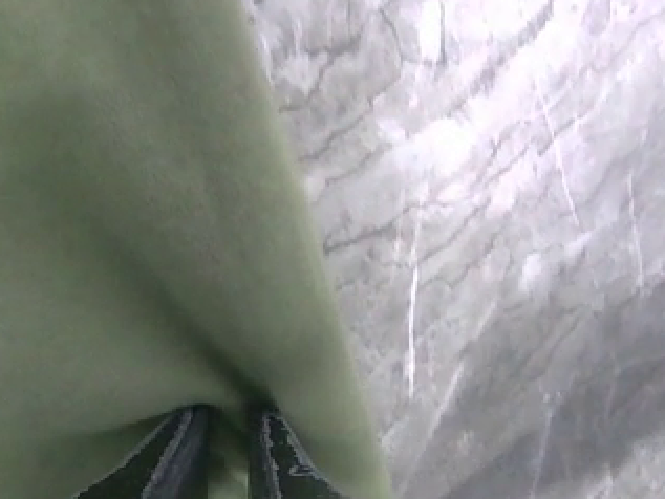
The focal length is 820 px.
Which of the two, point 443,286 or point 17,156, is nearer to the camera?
point 17,156

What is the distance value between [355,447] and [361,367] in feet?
0.056

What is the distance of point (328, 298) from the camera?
14.6 cm

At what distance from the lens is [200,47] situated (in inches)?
4.65

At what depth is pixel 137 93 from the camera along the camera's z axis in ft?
0.378

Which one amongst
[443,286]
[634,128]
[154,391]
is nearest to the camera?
[154,391]

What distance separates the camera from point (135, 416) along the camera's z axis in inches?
5.16

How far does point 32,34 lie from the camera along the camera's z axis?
0.348ft

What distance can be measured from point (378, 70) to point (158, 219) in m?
0.052

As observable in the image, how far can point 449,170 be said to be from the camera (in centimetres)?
16.8

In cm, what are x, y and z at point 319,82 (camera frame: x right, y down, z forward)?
(-0.2, -2.8, 14.4)

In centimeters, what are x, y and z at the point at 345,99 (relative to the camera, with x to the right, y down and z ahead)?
(0.2, -2.6, 14.8)

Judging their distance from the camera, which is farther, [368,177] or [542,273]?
[542,273]

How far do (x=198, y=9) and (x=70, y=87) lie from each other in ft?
0.069

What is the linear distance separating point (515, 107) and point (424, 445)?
0.077 meters

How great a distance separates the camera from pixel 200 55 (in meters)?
0.119

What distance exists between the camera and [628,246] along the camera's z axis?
8.28 inches

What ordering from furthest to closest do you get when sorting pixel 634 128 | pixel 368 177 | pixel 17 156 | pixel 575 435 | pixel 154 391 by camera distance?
pixel 575 435
pixel 634 128
pixel 368 177
pixel 154 391
pixel 17 156

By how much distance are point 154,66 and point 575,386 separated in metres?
0.148

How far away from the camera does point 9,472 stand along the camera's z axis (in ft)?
0.400

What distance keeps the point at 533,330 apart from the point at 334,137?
7.9cm

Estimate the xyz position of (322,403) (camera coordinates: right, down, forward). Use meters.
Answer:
(-0.002, 0.029, 0.151)
